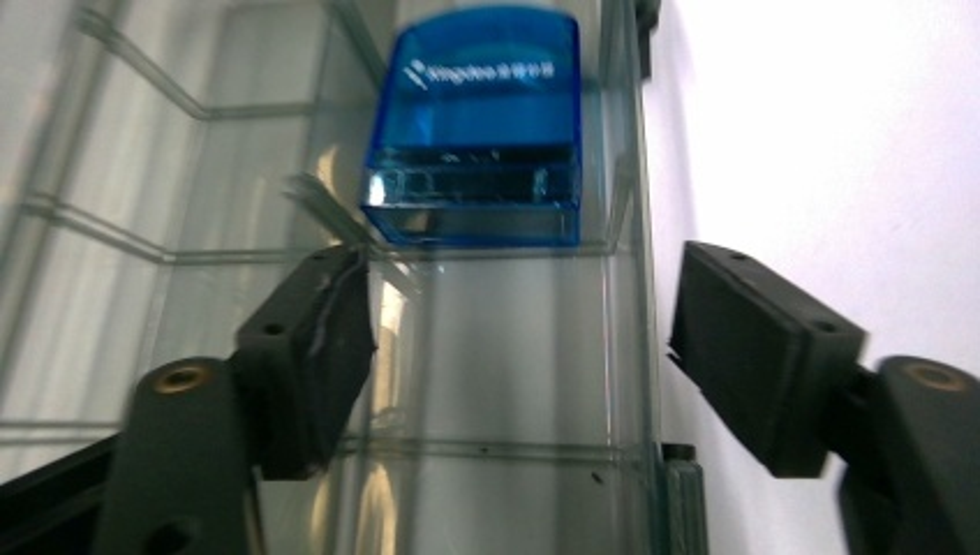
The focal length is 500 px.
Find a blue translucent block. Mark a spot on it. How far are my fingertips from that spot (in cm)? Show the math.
Where the fingertips would meet: pixel (534, 286), depth ≈ 11.2 cm
Blue translucent block: pixel (474, 153), depth ≈ 11.5 cm
Forward = object depth − fingertip depth = 11.5 − 11.2 = 0.3 cm
Right of the fingertips ≈ -1.3 cm
Down from the fingertips ≈ -3.0 cm
Total distance = √(forward² + right² + down²) = √(0.3² + (-1.3)² + (-3.0)²) = 3.3 cm
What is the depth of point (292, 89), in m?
0.159
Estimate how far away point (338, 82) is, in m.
0.157
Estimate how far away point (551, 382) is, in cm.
11.9
